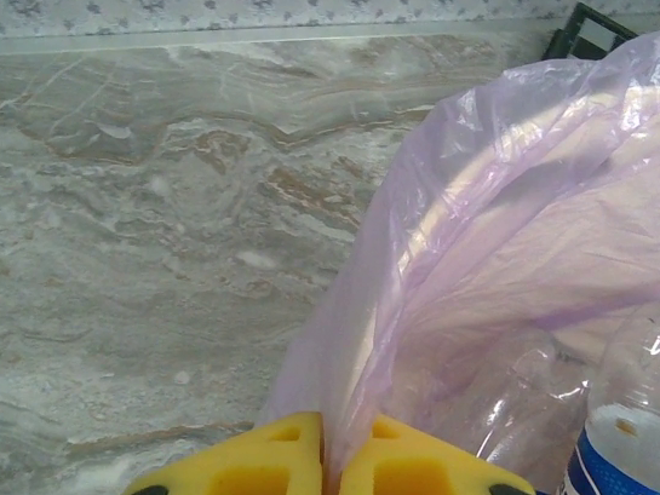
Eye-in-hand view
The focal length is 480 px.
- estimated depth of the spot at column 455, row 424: 22 cm
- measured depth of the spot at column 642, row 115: 13 cm
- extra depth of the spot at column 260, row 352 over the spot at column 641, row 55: 26 cm
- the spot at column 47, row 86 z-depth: 44 cm
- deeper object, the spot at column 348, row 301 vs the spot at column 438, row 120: The spot at column 438, row 120
